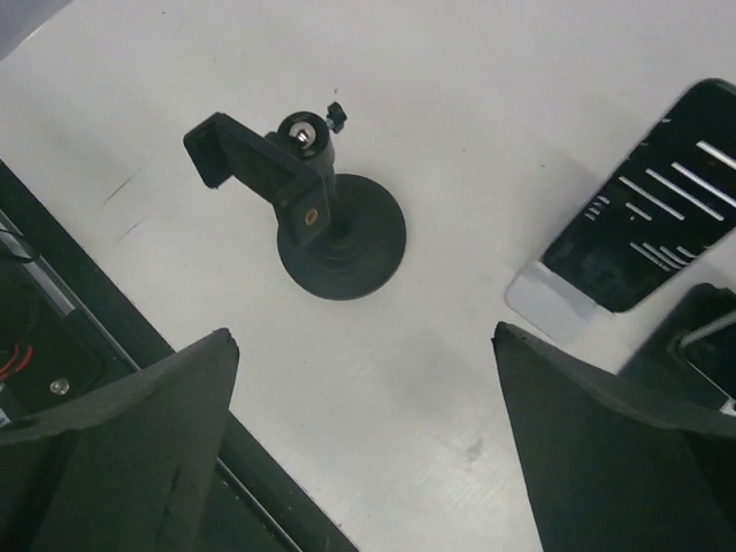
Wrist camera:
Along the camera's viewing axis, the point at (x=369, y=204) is 389 mm out.
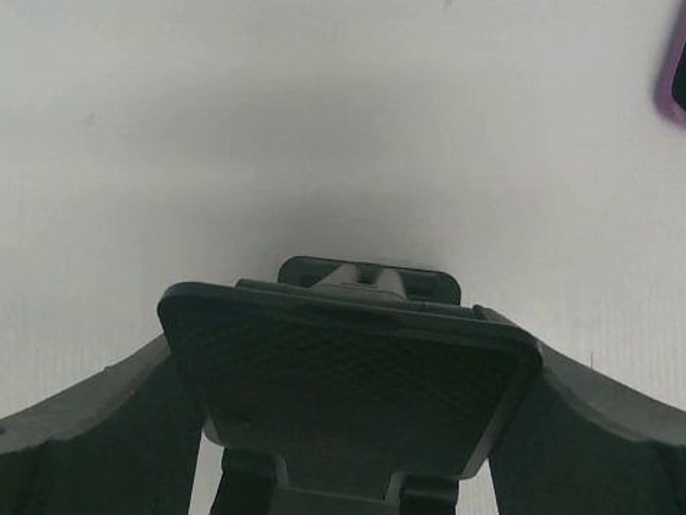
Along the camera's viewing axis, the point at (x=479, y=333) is 95 mm out.
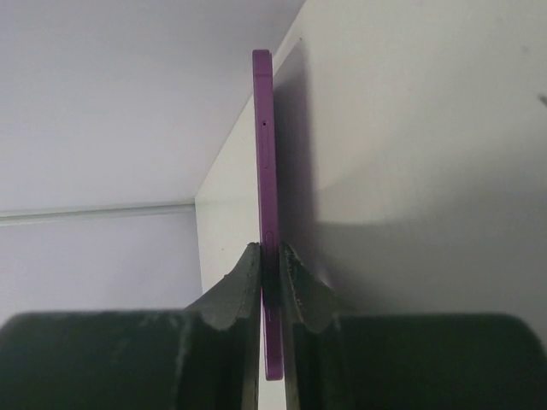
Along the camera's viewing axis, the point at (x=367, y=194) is 109 mm out.
